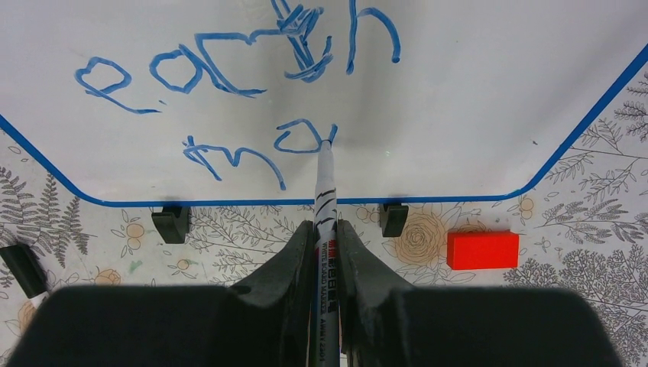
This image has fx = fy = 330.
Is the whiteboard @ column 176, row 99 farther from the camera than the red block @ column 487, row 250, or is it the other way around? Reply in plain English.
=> The red block sits farther back.
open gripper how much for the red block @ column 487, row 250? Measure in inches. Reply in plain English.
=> 1.1 in or so.
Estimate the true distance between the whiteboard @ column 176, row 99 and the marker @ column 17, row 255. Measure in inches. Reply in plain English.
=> The distance is about 7.6 in.
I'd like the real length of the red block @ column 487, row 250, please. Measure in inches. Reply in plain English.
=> I'd say 2.1 in.
